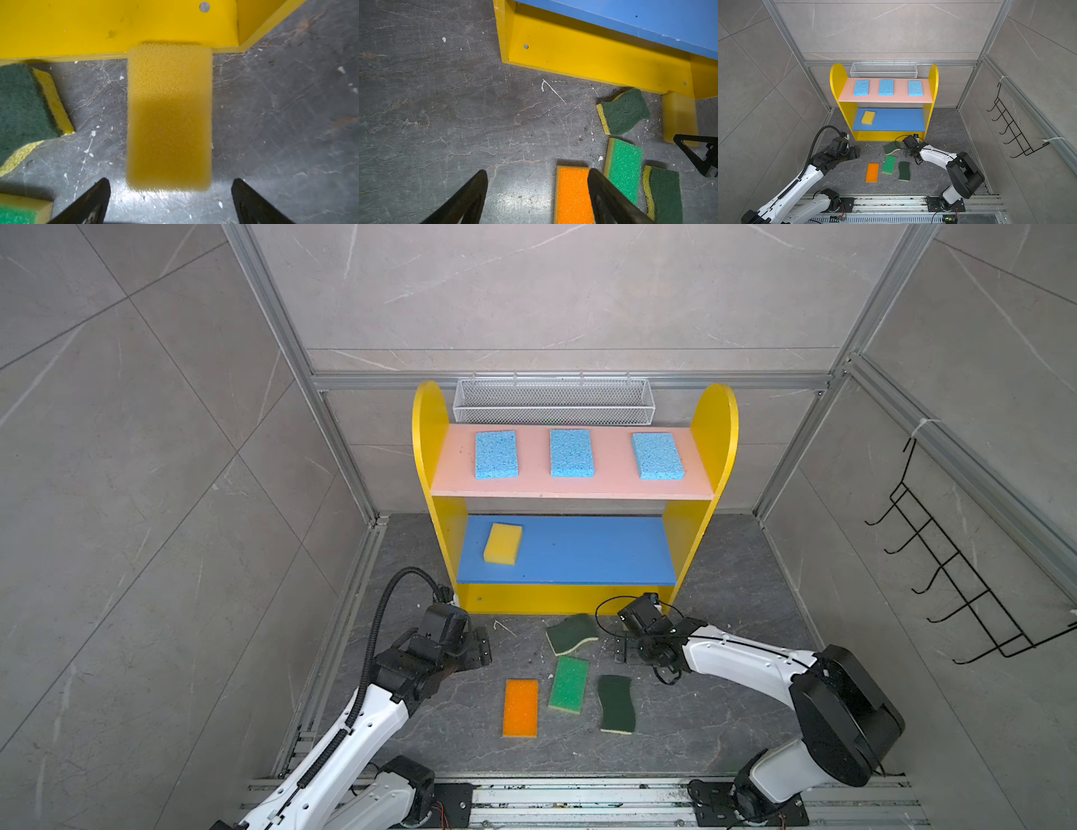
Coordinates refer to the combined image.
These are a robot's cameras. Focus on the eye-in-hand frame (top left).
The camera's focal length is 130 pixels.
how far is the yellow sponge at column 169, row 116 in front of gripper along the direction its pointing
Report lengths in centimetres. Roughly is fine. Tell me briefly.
Around 3 cm forward.
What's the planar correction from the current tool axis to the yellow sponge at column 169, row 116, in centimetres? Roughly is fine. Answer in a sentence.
Translate 0 cm to the left and 4 cm up.
